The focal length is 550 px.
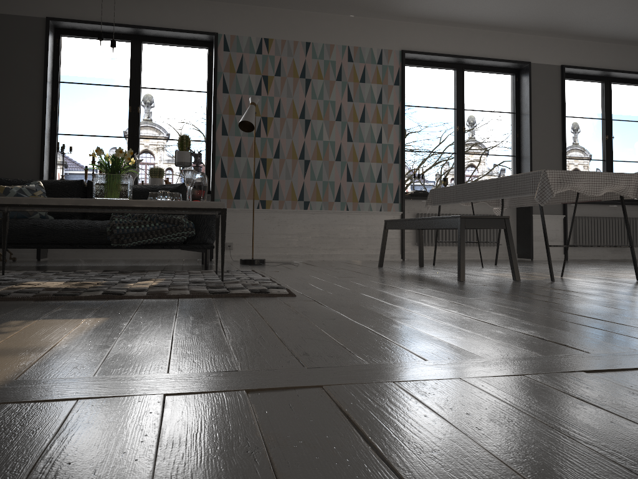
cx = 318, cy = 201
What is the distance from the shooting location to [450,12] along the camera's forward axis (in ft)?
21.9

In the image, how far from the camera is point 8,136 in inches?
230

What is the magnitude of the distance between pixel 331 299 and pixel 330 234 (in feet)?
13.0

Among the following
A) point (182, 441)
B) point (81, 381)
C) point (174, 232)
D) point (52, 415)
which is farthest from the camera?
point (174, 232)

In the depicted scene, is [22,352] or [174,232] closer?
[22,352]

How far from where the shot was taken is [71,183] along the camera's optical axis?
4953 millimetres

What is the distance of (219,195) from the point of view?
631 cm

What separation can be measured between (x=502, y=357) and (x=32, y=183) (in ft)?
14.9

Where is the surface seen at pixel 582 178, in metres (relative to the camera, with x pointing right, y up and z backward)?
(1.88, 0.17, -3.93)

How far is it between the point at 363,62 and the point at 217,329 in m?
5.50

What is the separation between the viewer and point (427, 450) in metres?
0.81

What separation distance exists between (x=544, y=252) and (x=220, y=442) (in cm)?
713

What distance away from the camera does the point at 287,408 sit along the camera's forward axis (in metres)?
1.01

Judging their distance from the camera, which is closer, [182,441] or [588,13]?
[182,441]

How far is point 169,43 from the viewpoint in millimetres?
6458

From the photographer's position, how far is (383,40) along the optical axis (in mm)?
6881

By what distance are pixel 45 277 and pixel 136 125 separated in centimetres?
313

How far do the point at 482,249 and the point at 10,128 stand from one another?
19.1ft

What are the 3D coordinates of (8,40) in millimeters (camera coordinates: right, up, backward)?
(-3314, 1715, -5881)

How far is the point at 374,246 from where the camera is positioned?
670 centimetres

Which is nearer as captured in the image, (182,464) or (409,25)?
(182,464)

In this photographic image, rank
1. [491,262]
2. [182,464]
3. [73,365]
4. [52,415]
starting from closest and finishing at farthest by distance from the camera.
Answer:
[182,464], [52,415], [73,365], [491,262]

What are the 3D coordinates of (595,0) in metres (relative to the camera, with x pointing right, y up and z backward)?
(3.16, 2.29, -6.29)
